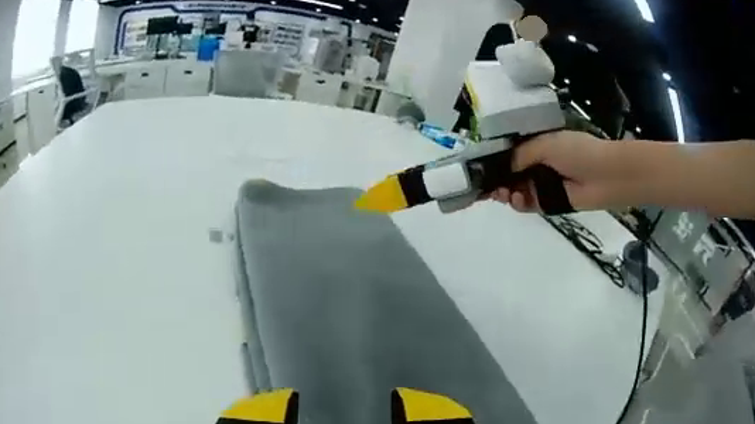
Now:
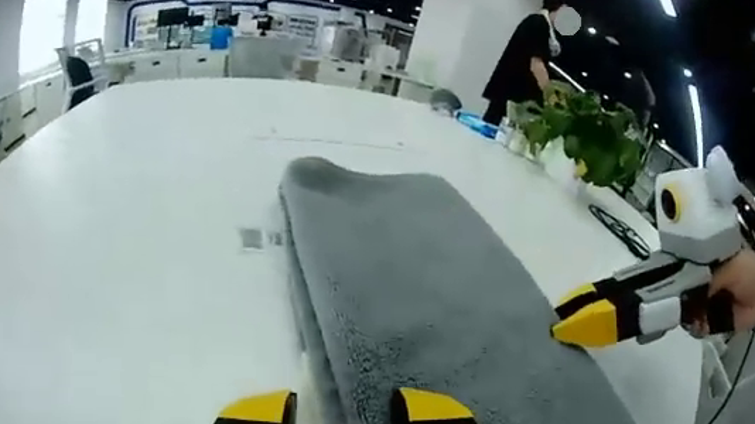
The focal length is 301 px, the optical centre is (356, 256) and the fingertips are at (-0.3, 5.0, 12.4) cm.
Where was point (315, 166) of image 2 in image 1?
[263, 186]
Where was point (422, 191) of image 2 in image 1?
[347, 203]
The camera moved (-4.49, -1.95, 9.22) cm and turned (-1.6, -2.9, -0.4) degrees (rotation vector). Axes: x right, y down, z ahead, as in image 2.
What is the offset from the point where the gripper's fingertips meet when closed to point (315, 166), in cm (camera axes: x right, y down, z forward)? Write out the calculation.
Match in image 1: (263, 186)
Lens distortion: too large to triangulate
Depth by eye ≈ 22.1 cm
Right of the camera ≈ -3.1 cm
Down from the camera ≈ -6.9 cm
From the fingertips = (right, down, depth) − fingertips = (-3.1, -6.9, 22.1) − (-0.3, 5.0, 12.4) = (-2.8, -11.9, 9.7) cm
Between the fingers? no
